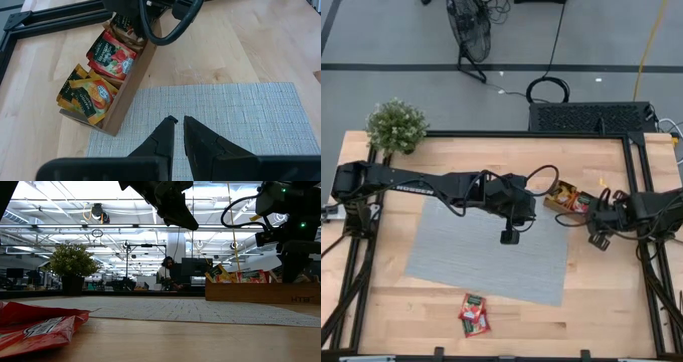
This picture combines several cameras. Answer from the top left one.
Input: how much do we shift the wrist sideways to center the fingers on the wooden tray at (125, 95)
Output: 72 mm left
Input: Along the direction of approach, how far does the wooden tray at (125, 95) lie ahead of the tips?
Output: 160 mm
